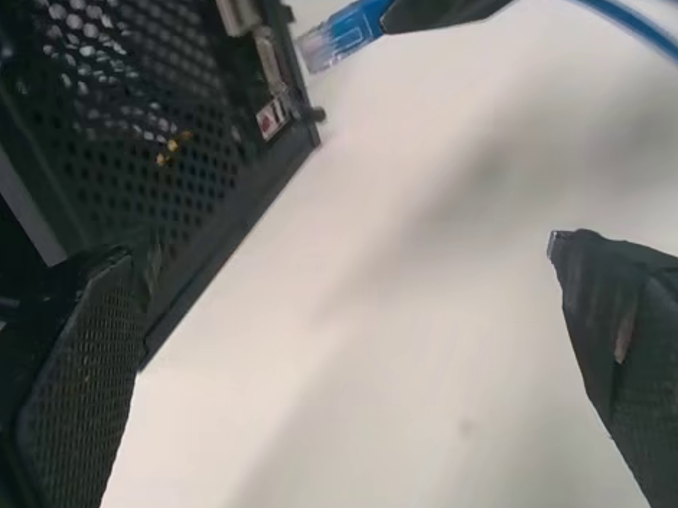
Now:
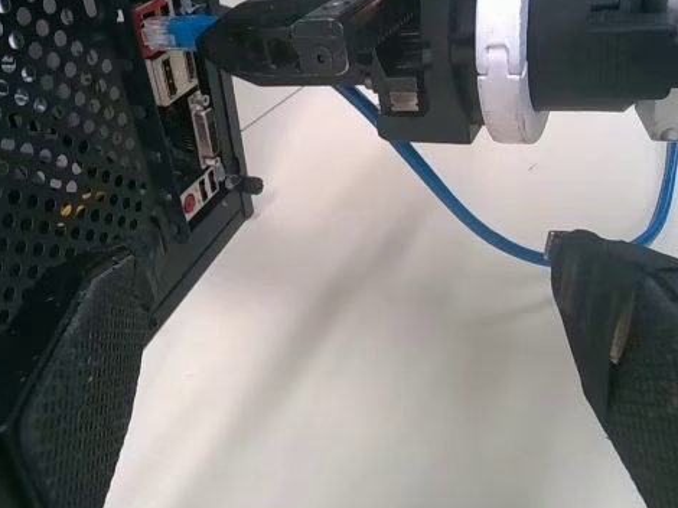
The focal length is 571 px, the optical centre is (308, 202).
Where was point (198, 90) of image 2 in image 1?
[260, 24]
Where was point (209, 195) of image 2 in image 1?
[281, 120]
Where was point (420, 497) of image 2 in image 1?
[487, 308]
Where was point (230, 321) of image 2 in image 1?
[309, 219]
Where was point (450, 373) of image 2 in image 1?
[508, 224]
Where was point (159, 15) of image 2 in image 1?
out of view
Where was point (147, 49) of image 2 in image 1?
out of view
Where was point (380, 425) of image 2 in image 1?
[447, 267]
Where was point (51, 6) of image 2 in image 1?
out of view
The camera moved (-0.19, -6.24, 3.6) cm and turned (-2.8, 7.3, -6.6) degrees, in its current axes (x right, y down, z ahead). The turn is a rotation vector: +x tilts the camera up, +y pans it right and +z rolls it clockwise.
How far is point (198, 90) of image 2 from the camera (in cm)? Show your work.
Match in image 1: (260, 24)
Lens distortion: small
Without the rotation = (260, 24) rotated by (2.8, -7.3, 6.6) degrees = (208, -19)
Disparity in y = -19 - 90 = -109 px
Pixels from centre = -19 - 202 = -221 px
Depth = (focal length × move down - pixels from centre × move ahead) / disparity = (571 × (-6.24) - (-221) × 3.6) / (-109) = (-3563.04 - (-795.6)) / (-109) = -2767.44 / (-109) = 25.4 cm
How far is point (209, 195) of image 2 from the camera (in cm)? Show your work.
Match in image 1: (281, 120)
Lens distortion: small
Without the rotation = (281, 120) rotated by (2.8, -7.3, 6.6) degrees = (218, 83)
Disparity in y = 83 - 195 = -112 px
Pixels from centre = 83 - 202 = -119 px
Depth = (focal length × move down - pixels from centre × move ahead) / disparity = (571 × (-6.24) - (-119) × 3.6) / (-112) = (-3563.04 - (-428.4)) / (-112) = -3134.64 / (-112) = 28.0 cm
